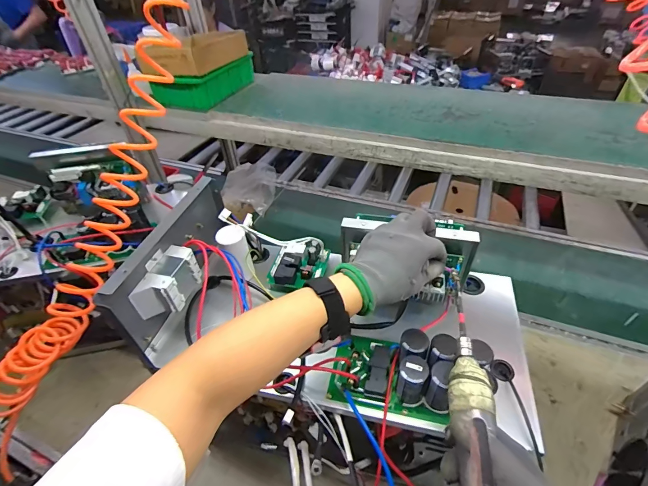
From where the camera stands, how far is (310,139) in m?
0.748

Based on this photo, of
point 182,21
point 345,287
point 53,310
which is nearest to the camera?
point 345,287

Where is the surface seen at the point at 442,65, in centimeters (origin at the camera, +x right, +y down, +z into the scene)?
(61.6, -92.6, 181.3)

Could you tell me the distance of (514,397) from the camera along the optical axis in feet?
1.391

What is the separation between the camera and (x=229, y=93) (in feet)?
2.907

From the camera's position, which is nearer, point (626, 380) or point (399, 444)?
point (399, 444)

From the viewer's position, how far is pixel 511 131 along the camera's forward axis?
0.665 metres

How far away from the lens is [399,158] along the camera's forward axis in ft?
2.256

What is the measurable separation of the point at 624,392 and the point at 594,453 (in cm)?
15.3

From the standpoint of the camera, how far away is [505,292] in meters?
0.543

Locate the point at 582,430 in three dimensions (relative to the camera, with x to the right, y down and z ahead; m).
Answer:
(0.467, 0.339, 0.629)

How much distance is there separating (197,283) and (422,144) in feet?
1.574

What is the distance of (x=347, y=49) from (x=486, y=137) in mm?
1692

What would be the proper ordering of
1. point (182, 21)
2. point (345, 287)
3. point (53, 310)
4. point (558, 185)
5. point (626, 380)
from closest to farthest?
point (345, 287), point (53, 310), point (558, 185), point (626, 380), point (182, 21)

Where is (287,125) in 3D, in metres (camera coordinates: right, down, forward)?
(-0.078, -0.251, 0.743)

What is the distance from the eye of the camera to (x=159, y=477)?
0.741 feet

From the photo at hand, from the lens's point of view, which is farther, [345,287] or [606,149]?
[606,149]

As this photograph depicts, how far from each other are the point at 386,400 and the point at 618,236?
3.160 feet

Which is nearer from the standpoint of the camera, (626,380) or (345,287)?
(345,287)

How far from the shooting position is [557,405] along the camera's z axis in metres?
0.665

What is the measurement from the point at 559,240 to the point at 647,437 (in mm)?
609

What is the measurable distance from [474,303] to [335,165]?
3.111ft

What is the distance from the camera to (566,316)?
813 millimetres
